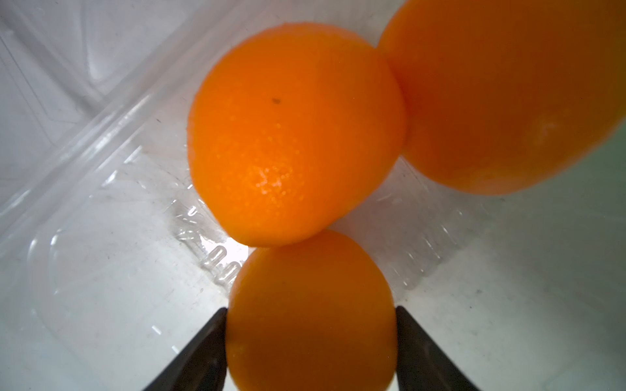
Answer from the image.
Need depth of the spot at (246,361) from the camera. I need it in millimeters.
I'd estimate 74 millimeters.
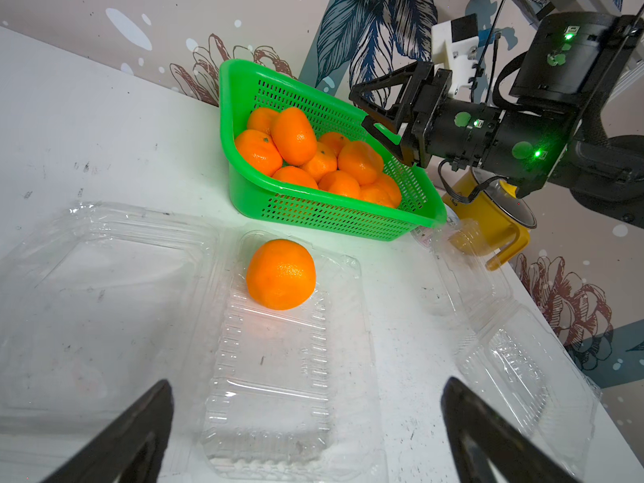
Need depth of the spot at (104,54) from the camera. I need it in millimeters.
I'd estimate 413 millimeters.
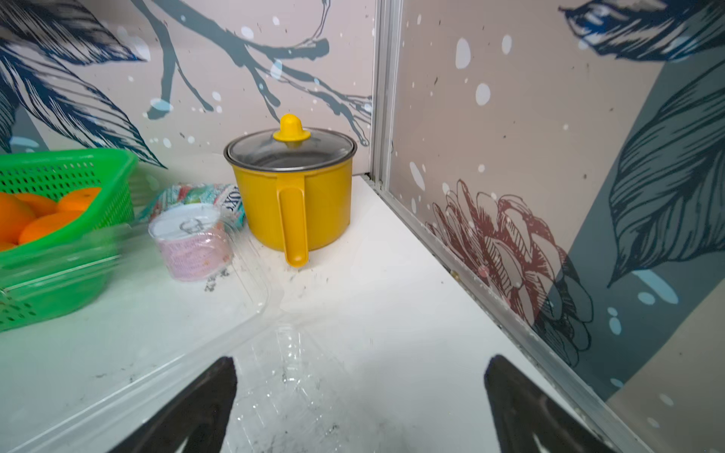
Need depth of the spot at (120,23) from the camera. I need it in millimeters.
I'd estimate 372 millimeters.
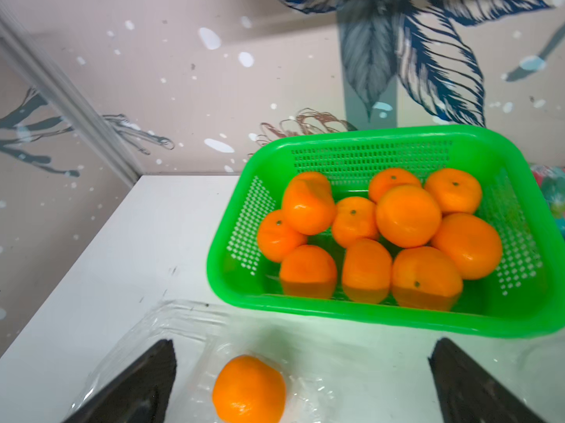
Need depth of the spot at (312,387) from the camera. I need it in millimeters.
I'd estimate 306 millimeters.
